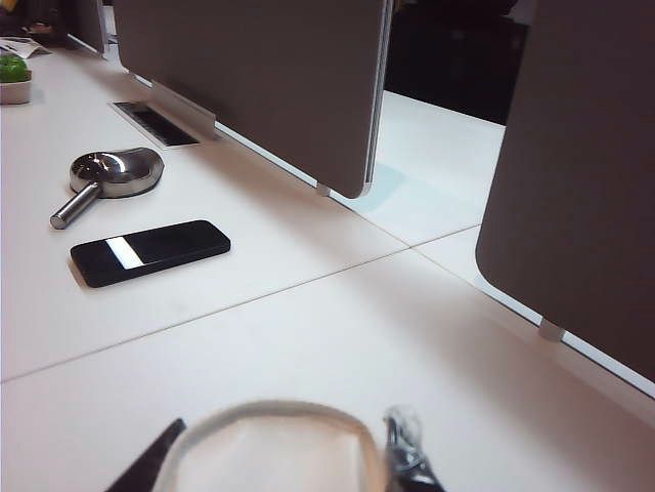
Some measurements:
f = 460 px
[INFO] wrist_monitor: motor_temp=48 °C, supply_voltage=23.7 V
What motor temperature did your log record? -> 48 °C
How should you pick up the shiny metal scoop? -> Grip it firmly by its handle and lift it gently so it doesn't scratch the table.
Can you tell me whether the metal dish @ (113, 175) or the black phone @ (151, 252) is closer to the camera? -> black phone
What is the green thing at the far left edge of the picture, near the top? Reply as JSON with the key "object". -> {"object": "small potted plant"}
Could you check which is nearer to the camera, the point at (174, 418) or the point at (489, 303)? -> point at (174, 418)
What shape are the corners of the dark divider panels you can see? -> The visible lower corners of the panels are rounded.
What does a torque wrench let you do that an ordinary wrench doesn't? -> It lets you tighten a bolt to a specific, measured torque.
